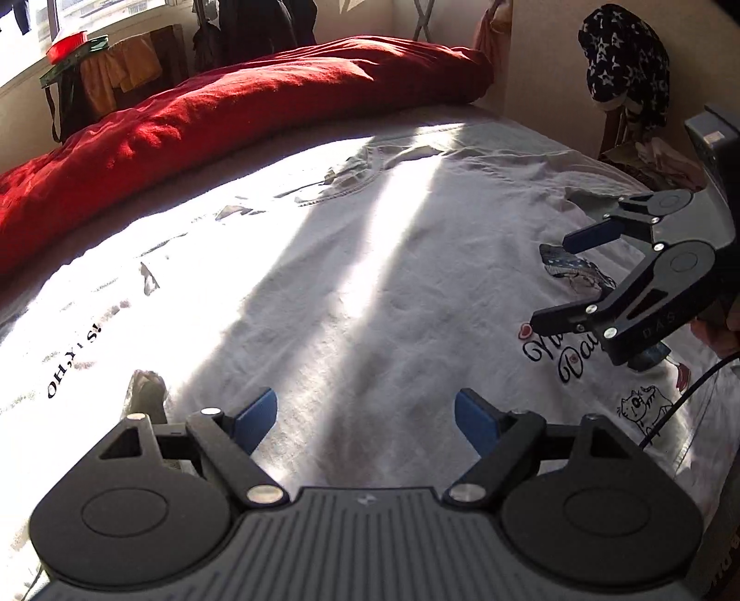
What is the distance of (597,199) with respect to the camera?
371mm

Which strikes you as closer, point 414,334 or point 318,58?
point 414,334

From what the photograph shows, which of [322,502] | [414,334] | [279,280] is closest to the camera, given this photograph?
[322,502]

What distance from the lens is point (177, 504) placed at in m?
0.051

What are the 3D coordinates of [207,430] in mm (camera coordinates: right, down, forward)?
(-44, 33, 84)

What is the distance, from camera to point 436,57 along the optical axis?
24.15 inches

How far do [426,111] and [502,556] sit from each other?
0.743 metres

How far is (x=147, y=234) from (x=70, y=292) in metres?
0.123

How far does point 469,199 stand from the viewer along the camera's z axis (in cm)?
35.2

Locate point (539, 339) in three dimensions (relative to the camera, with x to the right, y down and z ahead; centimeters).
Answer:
(11.9, 1.9, 21.6)

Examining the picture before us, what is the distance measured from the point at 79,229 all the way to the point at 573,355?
645 millimetres

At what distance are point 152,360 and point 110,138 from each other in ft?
1.498

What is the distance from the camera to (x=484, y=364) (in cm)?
20.6

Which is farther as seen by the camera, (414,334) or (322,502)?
(414,334)

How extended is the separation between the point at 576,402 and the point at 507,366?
5.2cm

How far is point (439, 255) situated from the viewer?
0.280 meters

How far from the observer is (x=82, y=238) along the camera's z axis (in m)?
0.375

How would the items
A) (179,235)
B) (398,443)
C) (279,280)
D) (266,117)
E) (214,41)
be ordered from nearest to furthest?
(398,443)
(279,280)
(179,235)
(266,117)
(214,41)

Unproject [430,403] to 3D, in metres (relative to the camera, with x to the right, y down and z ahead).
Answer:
(0.037, 0.053, 0.190)

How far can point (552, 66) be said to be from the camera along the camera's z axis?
113.8 centimetres

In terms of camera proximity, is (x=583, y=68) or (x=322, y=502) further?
(x=583, y=68)

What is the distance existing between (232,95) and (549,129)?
1.550 meters

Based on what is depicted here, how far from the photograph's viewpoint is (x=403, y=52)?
592mm
